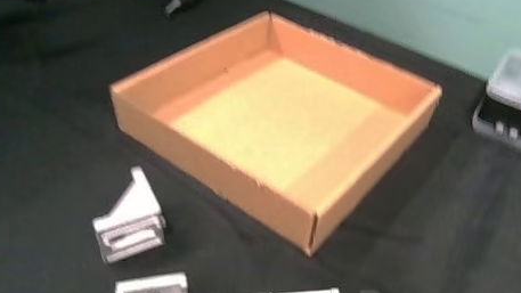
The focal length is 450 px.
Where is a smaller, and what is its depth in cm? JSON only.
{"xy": [131, 230], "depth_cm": 27.5}
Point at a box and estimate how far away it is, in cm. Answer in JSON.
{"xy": [284, 117], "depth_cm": 40.9}
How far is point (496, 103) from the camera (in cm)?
39.9
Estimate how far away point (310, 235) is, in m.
0.291
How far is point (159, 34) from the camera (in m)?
0.506
